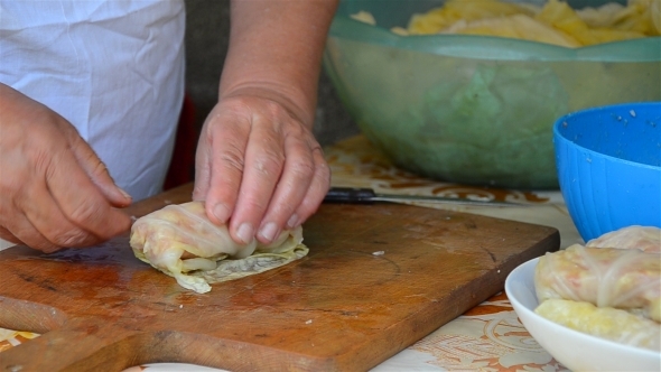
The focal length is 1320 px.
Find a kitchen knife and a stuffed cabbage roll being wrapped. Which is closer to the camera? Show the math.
Kitchen knife: pixel (400, 198), depth ≈ 128.0 cm
Stuffed cabbage roll being wrapped: pixel (206, 247), depth ≈ 107.5 cm
Depths: 107.5 < 128.0
Closer: stuffed cabbage roll being wrapped
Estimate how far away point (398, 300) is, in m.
0.988
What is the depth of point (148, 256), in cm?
105.4
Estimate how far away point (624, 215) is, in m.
0.993
